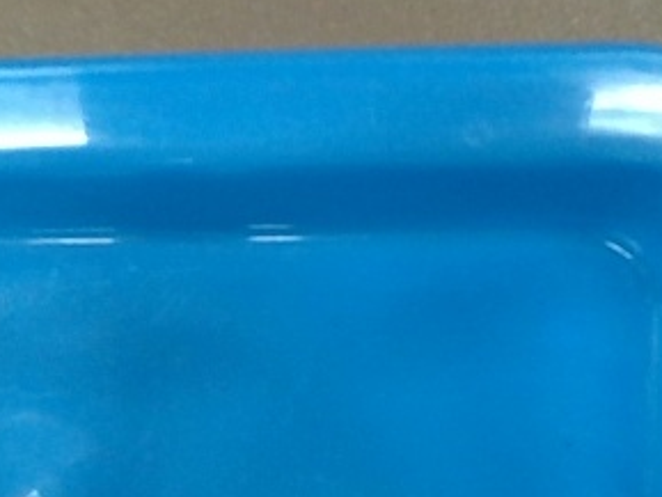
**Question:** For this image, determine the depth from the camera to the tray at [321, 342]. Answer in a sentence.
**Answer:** Its depth is about 14.0 cm.

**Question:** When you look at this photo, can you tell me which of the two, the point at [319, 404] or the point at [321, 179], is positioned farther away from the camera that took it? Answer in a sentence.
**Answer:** The point at [319, 404] is farther.

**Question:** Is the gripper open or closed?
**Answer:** Can't tell; no gripper is visible.

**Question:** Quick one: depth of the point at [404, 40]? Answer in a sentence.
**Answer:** That's 13.8 cm.

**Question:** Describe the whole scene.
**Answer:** A glossy blue object with a raised rim and a rounded corner fills most of the view, looking like a plastic tray or lid. Bright reflections show along its rim and inner edge. A strip of plain brownish surface is visible along the top.

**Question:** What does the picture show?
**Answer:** It shows a close-up of a shiny blue tray-like object against a brownish surface.

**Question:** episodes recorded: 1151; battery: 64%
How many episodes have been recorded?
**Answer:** 1151 episodes have been recorded.

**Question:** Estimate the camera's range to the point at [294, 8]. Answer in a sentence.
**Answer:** It's 14.0 cm away.

